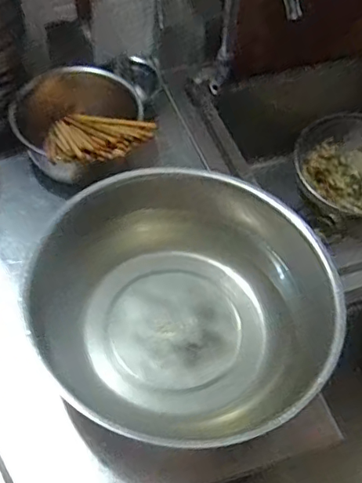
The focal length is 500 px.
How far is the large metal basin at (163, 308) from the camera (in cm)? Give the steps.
Endpoints: (22, 308), (345, 308)
Real size ≈ 41.5 cm
Size in pixels = 345 - 22 = 323 px
Distance = focal length · real size / size in pixels = 500 · 41.5 / 323 = 64.2 cm
